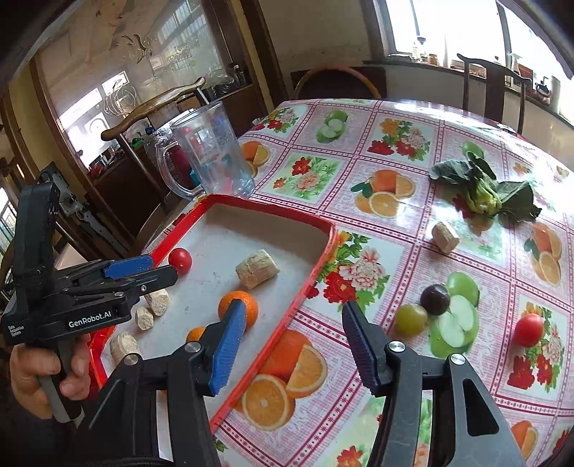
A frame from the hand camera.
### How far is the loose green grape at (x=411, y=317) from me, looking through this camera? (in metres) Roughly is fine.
Close to 0.14 m.

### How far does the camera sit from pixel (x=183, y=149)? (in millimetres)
It's 260 mm away.

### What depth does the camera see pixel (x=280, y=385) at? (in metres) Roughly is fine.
Maybe 0.15 m.

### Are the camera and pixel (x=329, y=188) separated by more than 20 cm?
yes

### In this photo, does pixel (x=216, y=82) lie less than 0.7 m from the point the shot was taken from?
no

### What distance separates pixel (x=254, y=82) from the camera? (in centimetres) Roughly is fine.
It's 121 cm away.

